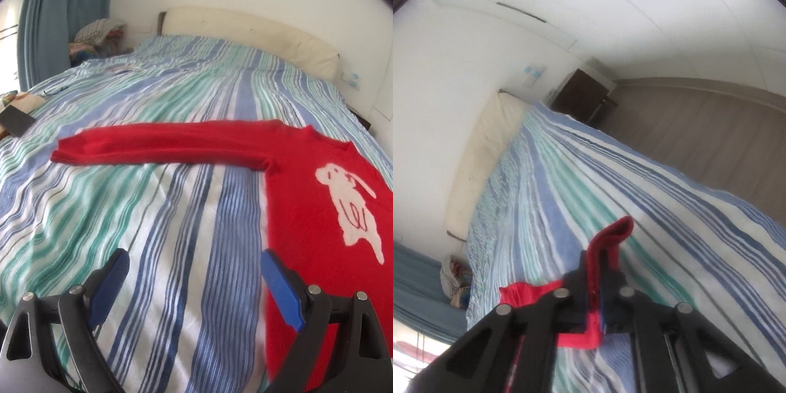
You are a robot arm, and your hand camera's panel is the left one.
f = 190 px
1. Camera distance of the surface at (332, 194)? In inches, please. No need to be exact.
approximately 9 inches
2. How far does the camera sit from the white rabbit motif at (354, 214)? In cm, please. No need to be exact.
approximately 22 centimetres
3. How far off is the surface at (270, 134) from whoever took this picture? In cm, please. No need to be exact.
approximately 32 centimetres
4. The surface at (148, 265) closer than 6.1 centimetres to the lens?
no
